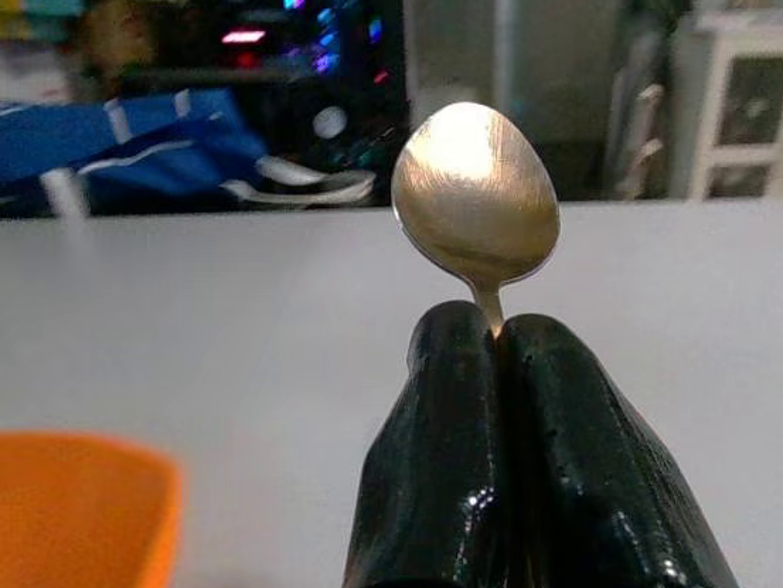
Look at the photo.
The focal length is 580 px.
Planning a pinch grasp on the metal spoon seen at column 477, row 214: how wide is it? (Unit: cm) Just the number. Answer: 4.1
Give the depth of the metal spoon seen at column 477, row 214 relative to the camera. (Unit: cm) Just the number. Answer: 12.5
